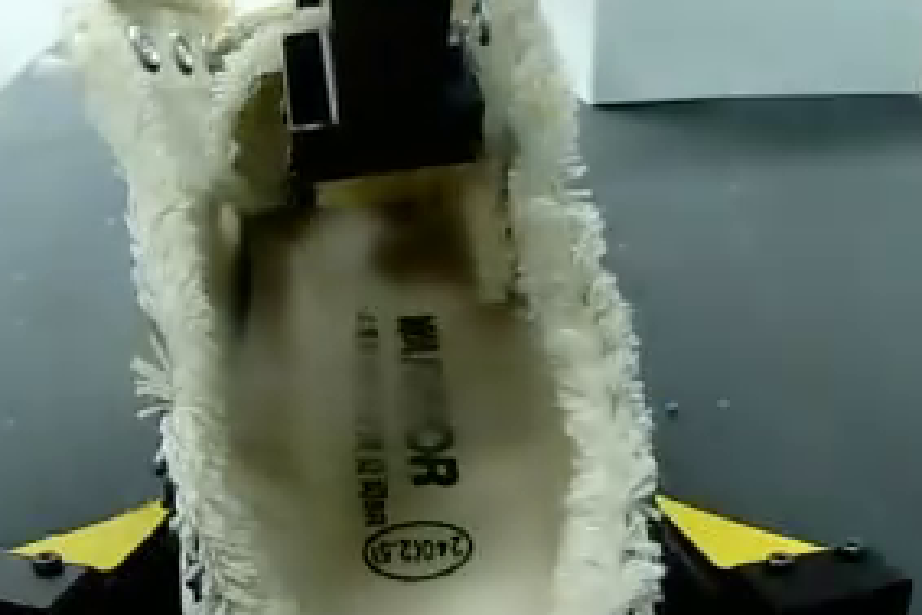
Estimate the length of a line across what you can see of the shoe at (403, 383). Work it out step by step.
Physical size ~ 7.0 cm
Endpoints: (160, 431), (633, 338)
Size in the image = sqrt((633 - 160)**2 + (431 - 338)**2) = 482 px
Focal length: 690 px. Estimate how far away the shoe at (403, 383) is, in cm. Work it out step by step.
Distance = focal length * physical size / size in the image = 690 * 7.0 / 482 = 10.0 cm
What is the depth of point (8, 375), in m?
0.170
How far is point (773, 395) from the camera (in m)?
0.157
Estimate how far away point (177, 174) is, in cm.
10.7
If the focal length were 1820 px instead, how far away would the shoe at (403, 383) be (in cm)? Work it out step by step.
Distance = focal length * physical size / size in the image = 1820 * 7.0 / 482 = 26.4 cm
